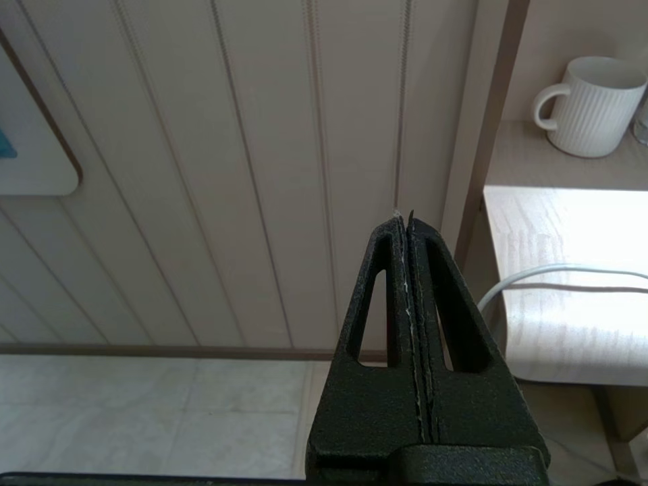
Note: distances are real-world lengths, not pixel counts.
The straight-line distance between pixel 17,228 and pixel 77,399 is 46.6 cm.
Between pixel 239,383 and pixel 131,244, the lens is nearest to pixel 131,244.
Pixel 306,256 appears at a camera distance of 84.9 cm.
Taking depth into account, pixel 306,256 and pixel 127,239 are 33.5 cm apart.
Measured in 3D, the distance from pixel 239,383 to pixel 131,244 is 43.2 cm.
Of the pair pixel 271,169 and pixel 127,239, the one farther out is pixel 127,239.
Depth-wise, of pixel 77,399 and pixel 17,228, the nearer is pixel 17,228.
